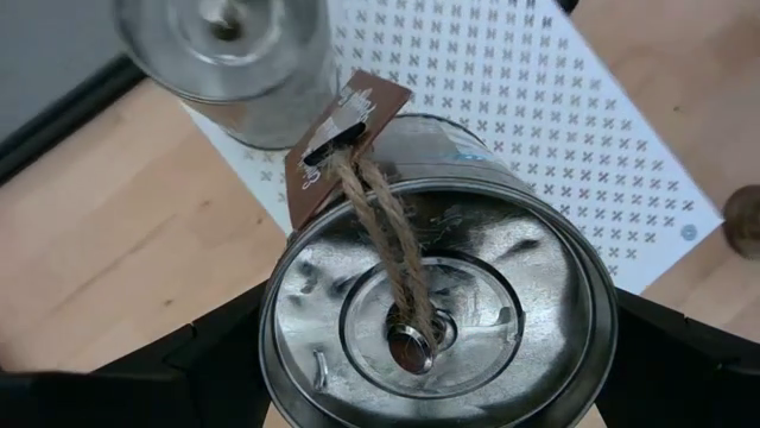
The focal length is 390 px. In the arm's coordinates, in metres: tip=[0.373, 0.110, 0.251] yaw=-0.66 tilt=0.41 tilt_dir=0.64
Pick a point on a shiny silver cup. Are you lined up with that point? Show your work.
Shiny silver cup: at (439, 322)
Going straight down, the gripper lands at: (418, 285)
Error right in the picture ≈ -0.003 m
Error up in the picture ≈ -0.002 m
Picture right, in the arm's axes = (cos(yaw), sin(yaw)) = (cos(-0.66), sin(-0.66)) = (0.790, -0.613)
Picture up, in the arm's axes = (-sin(yaw), cos(yaw)) = (0.613, 0.790)
Move = error right × picture right + error up × picture up = -0.003 × (0.790, -0.613) + (-0.002) × (0.613, 0.790) = (-0.004, 0.000) m
Target = tip + move = (0.373, 0.110) + (-0.004, 0.000) = (0.369, 0.110) m
Length of the move = √((-0.004)² + 0.000²) = 0.004 m
Lined up (within 0.02 m)? 0.004 < 0.02, so yes
